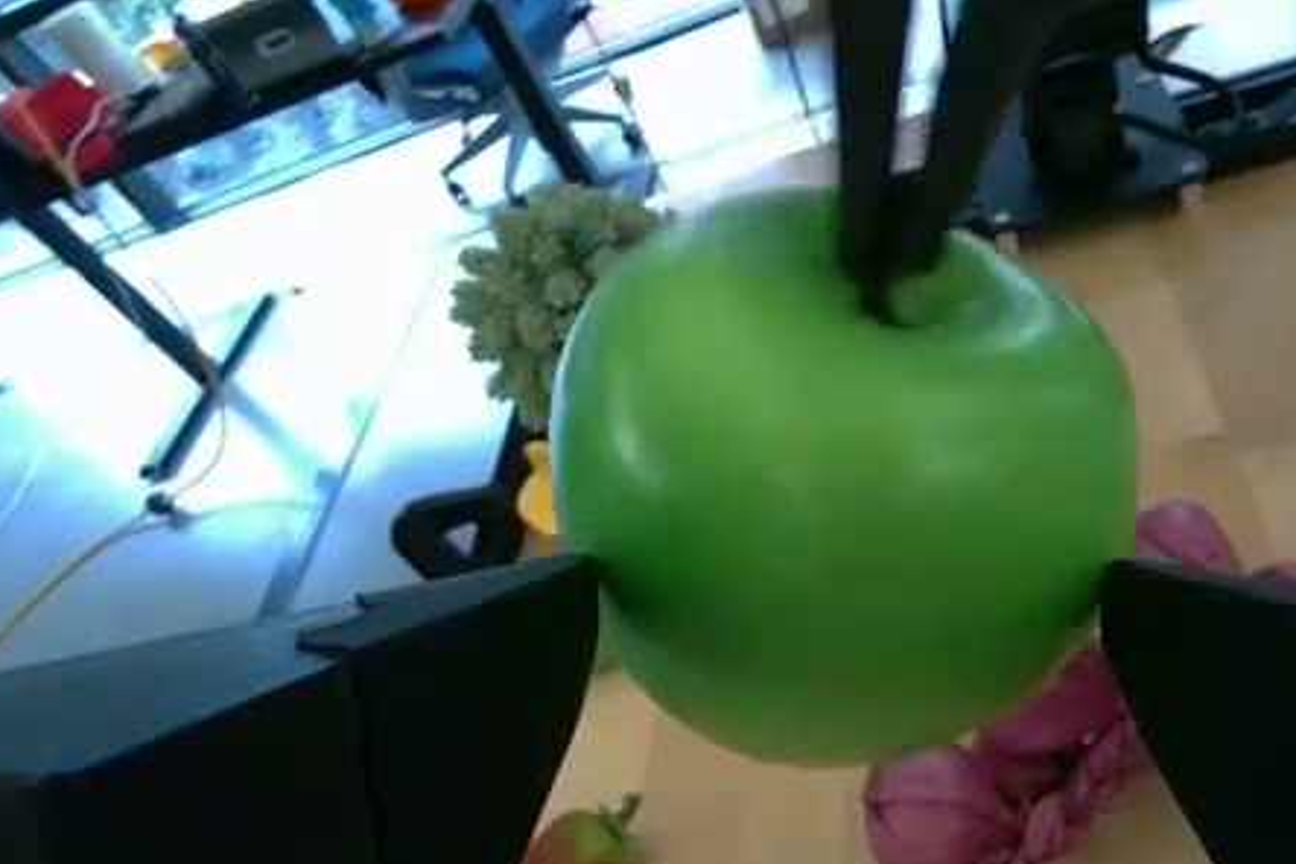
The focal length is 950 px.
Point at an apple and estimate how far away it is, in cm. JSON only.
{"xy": [836, 474], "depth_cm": 10.1}
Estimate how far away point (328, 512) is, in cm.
215.1
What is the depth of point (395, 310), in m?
2.709
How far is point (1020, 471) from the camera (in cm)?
10.5
